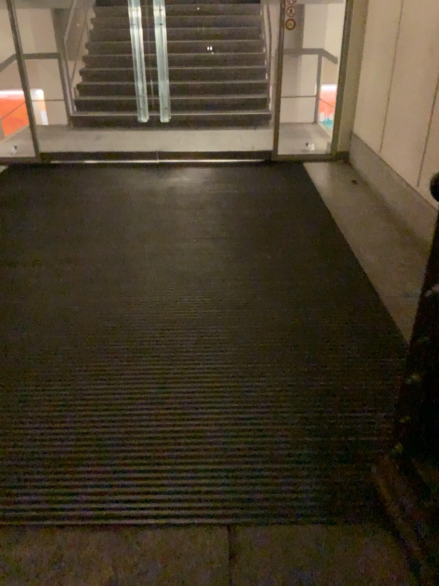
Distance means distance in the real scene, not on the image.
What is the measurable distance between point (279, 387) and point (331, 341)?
0.45m

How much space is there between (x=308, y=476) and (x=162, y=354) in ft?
3.03

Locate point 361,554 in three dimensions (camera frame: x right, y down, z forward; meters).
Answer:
(0.42, 0.79, 1.46)

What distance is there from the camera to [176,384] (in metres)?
2.15

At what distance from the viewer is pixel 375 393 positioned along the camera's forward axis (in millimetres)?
2080

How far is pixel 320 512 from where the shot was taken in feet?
5.18

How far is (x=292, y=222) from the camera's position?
376cm

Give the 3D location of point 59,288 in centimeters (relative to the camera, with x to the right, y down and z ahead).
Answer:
(-95, 1, 293)

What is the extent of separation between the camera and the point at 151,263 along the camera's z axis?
10.5ft

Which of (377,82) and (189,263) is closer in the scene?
(189,263)

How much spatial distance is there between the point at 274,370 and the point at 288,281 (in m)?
0.85

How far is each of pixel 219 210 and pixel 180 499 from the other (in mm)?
2706

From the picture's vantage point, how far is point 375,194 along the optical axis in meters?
4.24

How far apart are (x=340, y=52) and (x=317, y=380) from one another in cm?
385

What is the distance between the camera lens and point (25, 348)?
2.41 m

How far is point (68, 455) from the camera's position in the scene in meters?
1.81

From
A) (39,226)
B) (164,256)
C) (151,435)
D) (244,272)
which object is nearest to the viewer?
(151,435)

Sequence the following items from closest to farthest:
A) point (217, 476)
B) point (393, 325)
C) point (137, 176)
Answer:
point (217, 476), point (393, 325), point (137, 176)

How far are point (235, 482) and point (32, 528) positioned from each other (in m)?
0.67

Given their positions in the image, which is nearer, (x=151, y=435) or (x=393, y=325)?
(x=151, y=435)

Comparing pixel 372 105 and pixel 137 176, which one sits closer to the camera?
pixel 372 105

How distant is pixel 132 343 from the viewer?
2428mm

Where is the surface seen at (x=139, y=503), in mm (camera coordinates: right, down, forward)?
(-262, 718, 1625)
